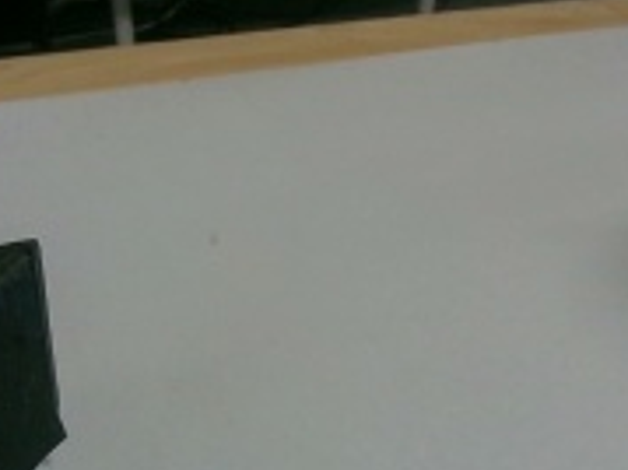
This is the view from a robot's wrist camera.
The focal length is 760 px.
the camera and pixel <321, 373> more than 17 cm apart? Yes.
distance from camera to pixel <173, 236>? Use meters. 0.303 m.
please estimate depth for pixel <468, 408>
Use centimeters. 23.9 cm.
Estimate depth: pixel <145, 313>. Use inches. 10.5 in.
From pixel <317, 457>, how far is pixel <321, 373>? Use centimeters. 3.3 cm.
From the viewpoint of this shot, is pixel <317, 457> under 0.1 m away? No.
